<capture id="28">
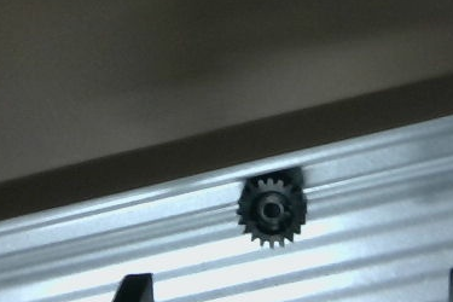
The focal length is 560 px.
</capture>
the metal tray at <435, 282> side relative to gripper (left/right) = right
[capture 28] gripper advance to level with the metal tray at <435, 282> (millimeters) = 25
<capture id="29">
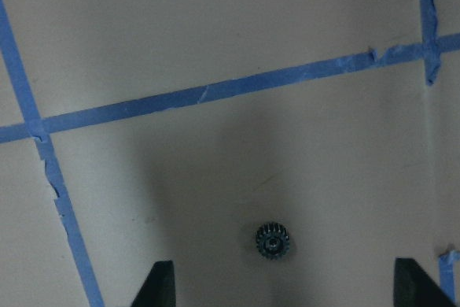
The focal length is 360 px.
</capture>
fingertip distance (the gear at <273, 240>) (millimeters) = 81
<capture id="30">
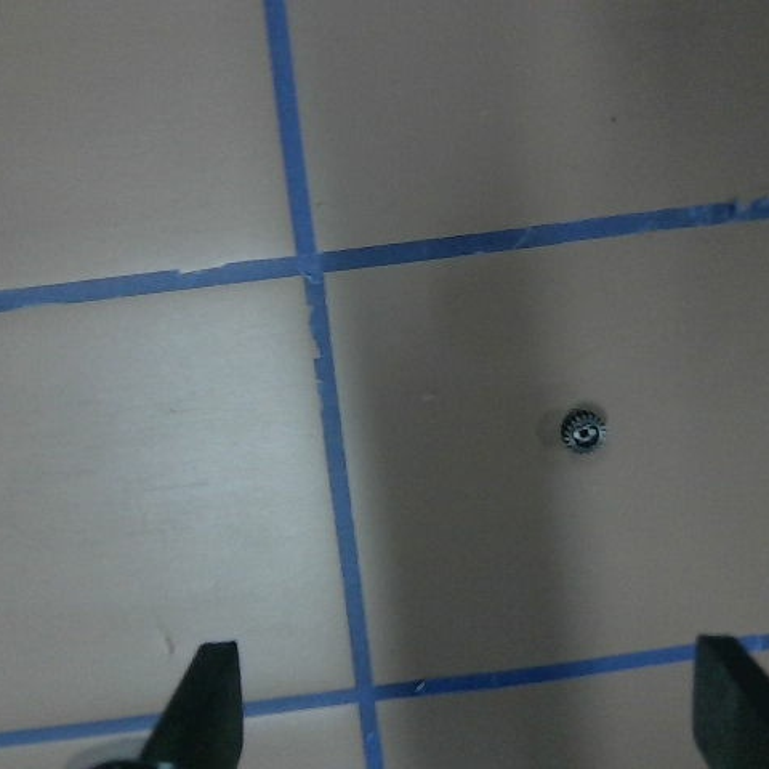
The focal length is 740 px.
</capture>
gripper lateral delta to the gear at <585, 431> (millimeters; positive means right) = 80
